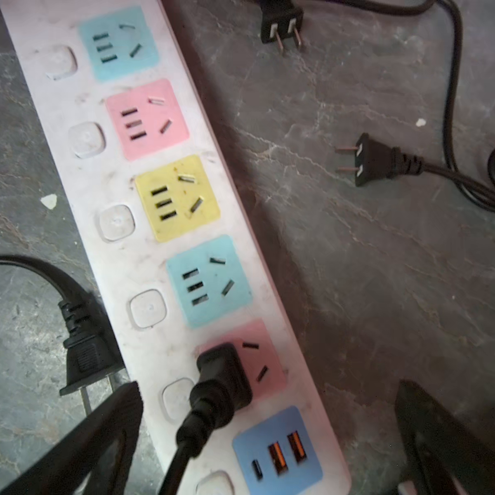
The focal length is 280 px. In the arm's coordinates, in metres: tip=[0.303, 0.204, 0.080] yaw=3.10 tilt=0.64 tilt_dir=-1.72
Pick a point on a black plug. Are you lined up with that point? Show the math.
Black plug: at (223, 377)
Going straight down, the gripper lands at: (262, 369)
Error right in the picture ≈ -0.018 m
Error up in the picture ≈ 0.002 m
Picture right, in the arm's axes = (cos(yaw), sin(yaw)) = (cos(3.10), sin(3.10)) = (-0.999, 0.042)
Picture up, in the arm's axes = (-sin(yaw), cos(yaw)) = (-0.042, -0.999)
Move = error right × picture right + error up × picture up = -0.018 × (-0.999, 0.042) + 0.002 × (-0.042, -0.999) = (0.018, -0.003) m
Goal = tip + move = (0.303, 0.204) + (0.018, -0.003) = (0.321, 0.201) m
Distance to move = √(0.018² + (-0.003)²) = 0.018 m
Lined up (within 0.02 m)? 0.018 < 0.02, so yes
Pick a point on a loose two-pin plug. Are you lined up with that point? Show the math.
Loose two-pin plug: at (374, 161)
Going straight down, the gripper lands at: (262, 369)
Error right in the picture ≈ 0.067 m
Error up in the picture ≈ 0.108 m
Picture right, in the arm's axes = (cos(yaw), sin(yaw)) = (cos(3.10), sin(3.10)) = (-0.999, 0.042)
Picture up, in the arm's axes = (-sin(yaw), cos(yaw)) = (-0.042, -0.999)
Move = error right × picture right + error up × picture up = 0.067 × (-0.999, 0.042) + 0.108 × (-0.042, -0.999) = (-0.071, -0.105) m
Goal = tip + move = (0.303, 0.204) + (-0.071, -0.105) = (0.232, 0.099) m
Distance to move = √((-0.071)² + (-0.105)²) = 0.127 m
Lined up (within 0.02 m)? 0.127 ≥ 0.02, so no
